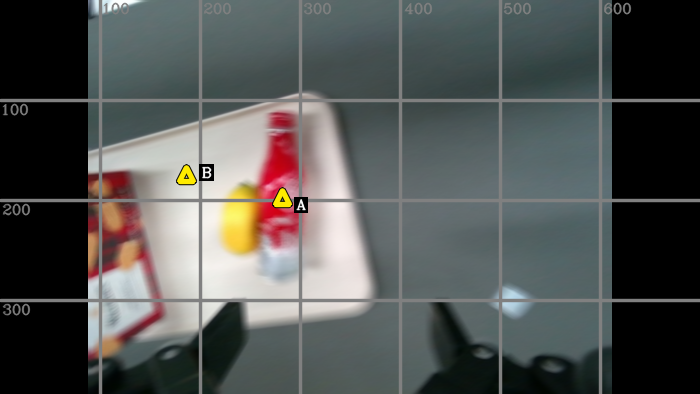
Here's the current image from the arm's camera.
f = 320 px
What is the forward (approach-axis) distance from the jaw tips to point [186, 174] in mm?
Looks like 258 millimetres.
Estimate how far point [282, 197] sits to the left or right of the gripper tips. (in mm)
I'd say 70 millimetres to the left.
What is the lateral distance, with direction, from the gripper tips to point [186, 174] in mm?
I'd say 209 millimetres to the left.
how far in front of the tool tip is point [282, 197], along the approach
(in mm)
195 millimetres from the fingertips.
